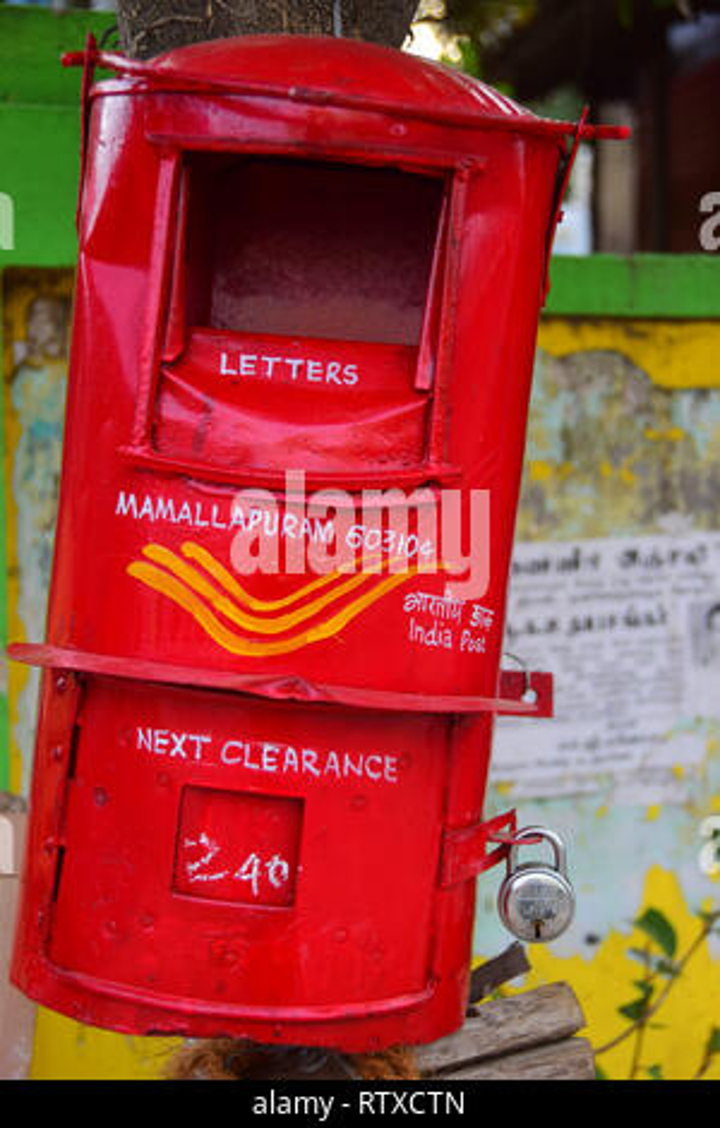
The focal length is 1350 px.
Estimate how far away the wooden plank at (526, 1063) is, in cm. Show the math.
Edge pixels: (440, 1072), (595, 1072)
True size ≈ 24.7 cm
Apparent size = 595 - 440 = 155 px
Depth = focal length * true size / apparent size = 1350 * 24.7 / 155 = 215.1 cm
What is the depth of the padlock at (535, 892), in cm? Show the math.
Edge pixels: (536, 827), (535, 944)
True size ≈ 17.7 cm
Apparent size = sqrt((536 - 535)^2 + (944 - 827)^2) = 117 px
Depth = focal length * true size / apparent size = 1350 * 17.7 / 117 = 204.2 cm
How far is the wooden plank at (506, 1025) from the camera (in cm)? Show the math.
Edge pixels: (416, 1057), (591, 1053)
True size ≈ 28.2 cm
Apparent size = sqrt((591 - 416)^2 + (1057 - 1053)^2) = 175 px
Depth = focal length * true size / apparent size = 1350 * 28.2 / 175 = 217.5 cm
